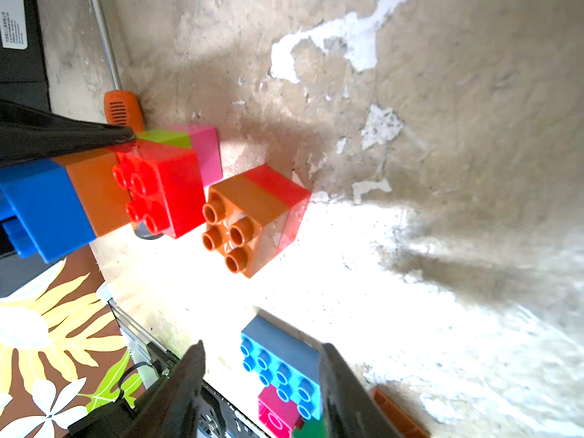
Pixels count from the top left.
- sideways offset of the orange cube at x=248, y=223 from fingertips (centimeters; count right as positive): -0.5
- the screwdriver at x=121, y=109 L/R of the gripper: left
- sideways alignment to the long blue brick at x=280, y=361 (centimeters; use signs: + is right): 1.3
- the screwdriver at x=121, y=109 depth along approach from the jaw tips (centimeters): 12.9
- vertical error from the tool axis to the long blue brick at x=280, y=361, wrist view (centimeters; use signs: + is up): -6.0
